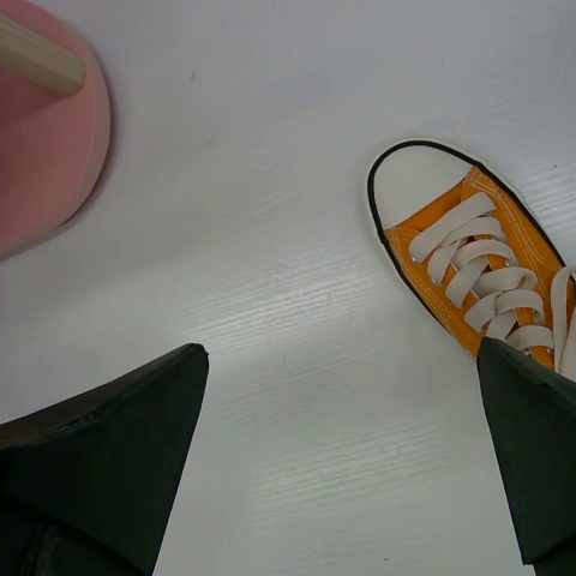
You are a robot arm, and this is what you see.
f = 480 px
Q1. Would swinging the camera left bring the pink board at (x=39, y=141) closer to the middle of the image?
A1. yes

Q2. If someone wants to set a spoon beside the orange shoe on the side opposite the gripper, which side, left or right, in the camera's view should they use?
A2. right

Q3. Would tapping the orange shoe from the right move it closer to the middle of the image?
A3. yes

